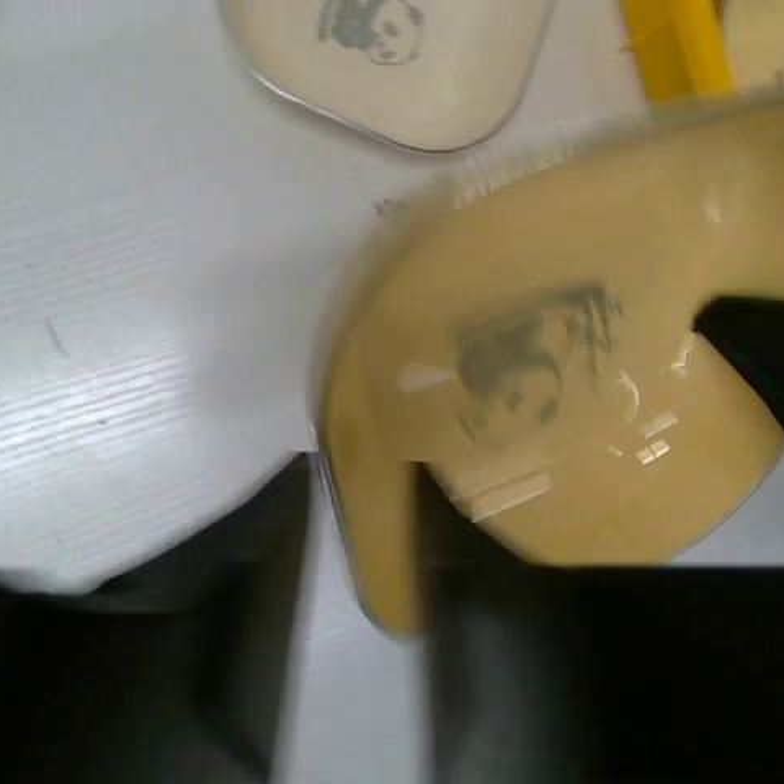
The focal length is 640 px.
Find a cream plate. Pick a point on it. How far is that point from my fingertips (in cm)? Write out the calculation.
Where the fingertips would meet: pixel (357, 469), depth ≈ 14.9 cm
Cream plate: pixel (428, 74), depth ≈ 31.7 cm
Forward = object depth - fingertip depth = 31.7 - 14.9 = 16.8 cm
Right of the fingertips ≈ 2.8 cm
Down from the fingertips ≈ -17.7 cm
Straight-line distance = sqrt(forward^2 + right^2 + down^2) = sqrt(16.8^2 + 2.8^2 + (-17.7)^2) = 24.6 cm
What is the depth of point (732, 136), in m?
0.15
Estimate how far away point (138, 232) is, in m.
0.29
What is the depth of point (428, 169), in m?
0.32
